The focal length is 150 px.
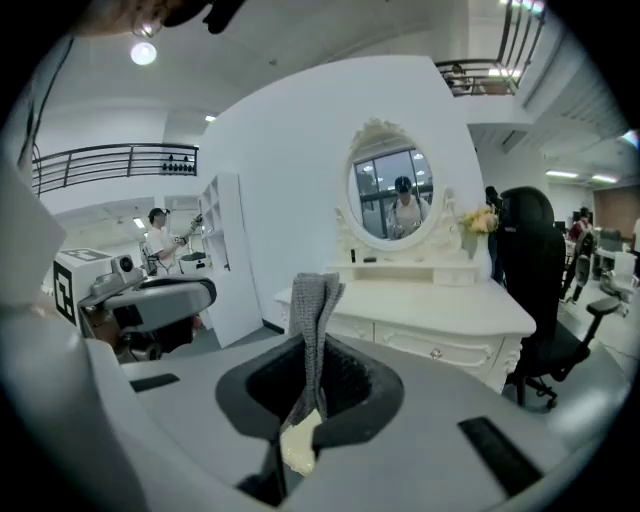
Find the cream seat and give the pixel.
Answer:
(298, 447)

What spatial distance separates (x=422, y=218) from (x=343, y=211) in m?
0.428

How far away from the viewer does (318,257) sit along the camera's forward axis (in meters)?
1.048

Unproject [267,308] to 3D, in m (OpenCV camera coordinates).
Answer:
(-0.580, 0.573, 1.611)

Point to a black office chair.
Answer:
(535, 291)

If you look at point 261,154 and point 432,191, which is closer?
point 432,191

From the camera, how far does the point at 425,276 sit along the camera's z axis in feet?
1.938

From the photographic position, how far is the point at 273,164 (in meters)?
1.146

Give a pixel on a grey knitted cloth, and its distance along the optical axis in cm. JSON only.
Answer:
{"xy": [317, 315], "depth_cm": 10.0}

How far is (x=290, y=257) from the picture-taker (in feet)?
4.001

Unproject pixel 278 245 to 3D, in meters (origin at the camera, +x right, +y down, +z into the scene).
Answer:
(-0.351, -0.108, 1.286)

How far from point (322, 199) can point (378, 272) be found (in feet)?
1.883

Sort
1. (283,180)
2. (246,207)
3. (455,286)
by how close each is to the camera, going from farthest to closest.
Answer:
1. (246,207)
2. (283,180)
3. (455,286)

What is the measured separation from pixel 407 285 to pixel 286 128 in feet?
4.607

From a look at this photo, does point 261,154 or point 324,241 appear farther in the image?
point 261,154

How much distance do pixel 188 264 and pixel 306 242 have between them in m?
2.228

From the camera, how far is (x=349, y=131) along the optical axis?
2.419 ft

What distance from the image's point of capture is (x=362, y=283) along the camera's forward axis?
2.320 feet

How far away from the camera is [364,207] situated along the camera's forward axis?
0.820 metres

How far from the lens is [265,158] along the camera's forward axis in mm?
1191

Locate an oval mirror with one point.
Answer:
(392, 195)
